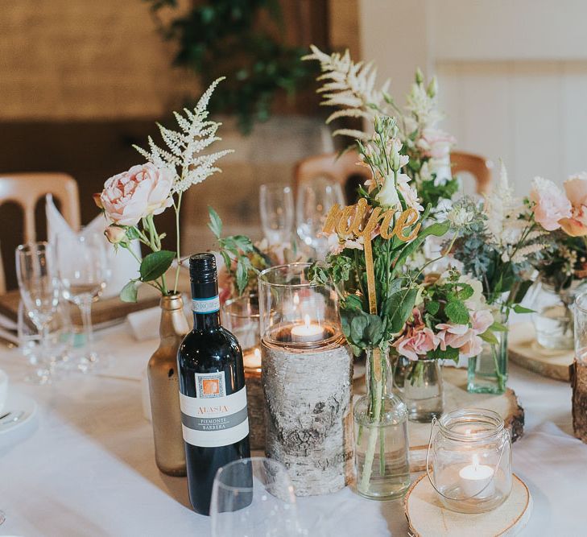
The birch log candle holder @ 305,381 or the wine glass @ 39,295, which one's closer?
The birch log candle holder
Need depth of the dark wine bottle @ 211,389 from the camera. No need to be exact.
133 cm
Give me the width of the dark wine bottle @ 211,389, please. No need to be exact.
7 cm
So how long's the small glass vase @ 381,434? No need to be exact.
17 cm
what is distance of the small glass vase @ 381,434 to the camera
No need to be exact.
140 cm
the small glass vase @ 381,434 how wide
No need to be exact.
6 cm
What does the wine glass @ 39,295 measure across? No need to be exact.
6 cm
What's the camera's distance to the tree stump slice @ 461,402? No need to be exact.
158 cm
